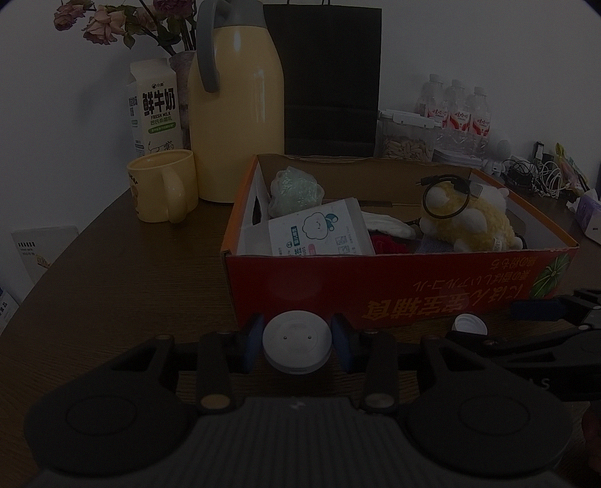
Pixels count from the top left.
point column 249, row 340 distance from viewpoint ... 4.1 inches
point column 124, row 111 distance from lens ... 20.0 inches
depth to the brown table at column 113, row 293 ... 8.7 inches
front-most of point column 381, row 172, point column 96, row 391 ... point column 96, row 391
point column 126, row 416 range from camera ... 1.8 inches
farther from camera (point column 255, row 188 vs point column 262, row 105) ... point column 262, row 105
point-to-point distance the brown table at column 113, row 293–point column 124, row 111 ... 20.7 inches
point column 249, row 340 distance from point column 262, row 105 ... 12.5 inches
